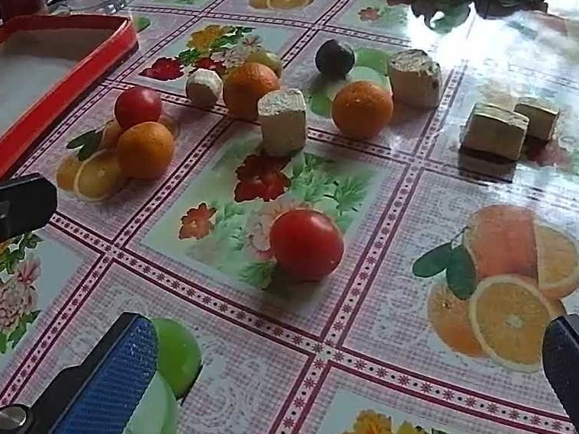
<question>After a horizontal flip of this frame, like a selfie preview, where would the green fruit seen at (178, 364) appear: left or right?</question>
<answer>right</answer>
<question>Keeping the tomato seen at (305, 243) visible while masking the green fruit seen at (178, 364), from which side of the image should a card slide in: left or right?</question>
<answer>left</answer>
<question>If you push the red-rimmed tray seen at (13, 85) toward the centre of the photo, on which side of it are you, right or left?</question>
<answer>left</answer>
